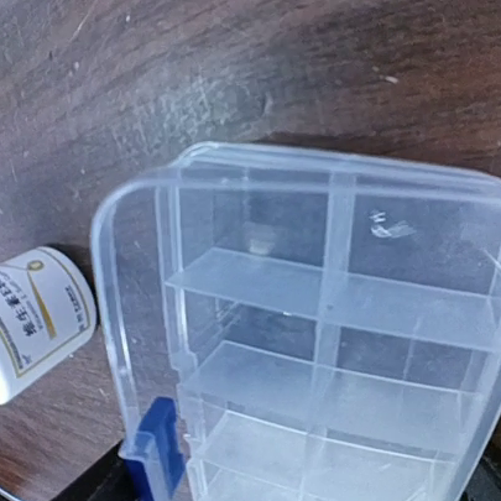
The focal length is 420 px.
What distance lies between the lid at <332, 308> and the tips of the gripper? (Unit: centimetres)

~4 centimetres.

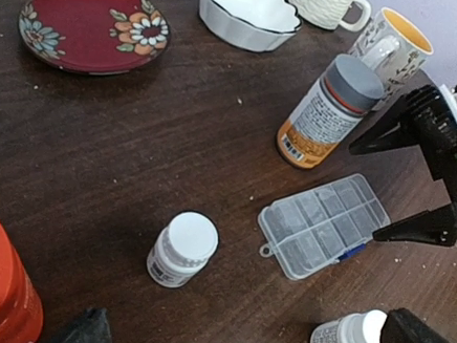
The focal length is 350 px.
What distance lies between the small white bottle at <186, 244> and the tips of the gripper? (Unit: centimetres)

~10 centimetres.

